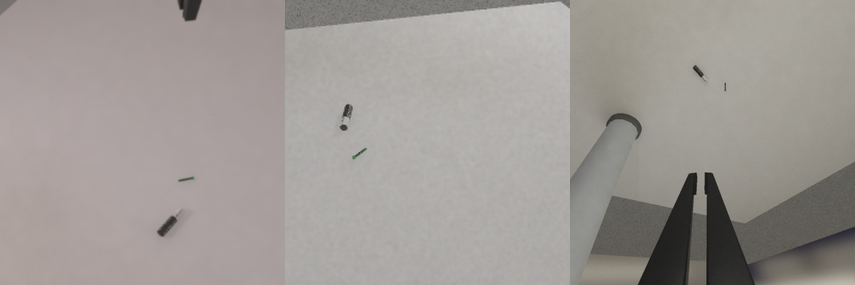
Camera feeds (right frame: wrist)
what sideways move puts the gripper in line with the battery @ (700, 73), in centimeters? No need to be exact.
1 centimeter left
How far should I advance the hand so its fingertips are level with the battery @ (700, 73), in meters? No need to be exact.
0.30 meters
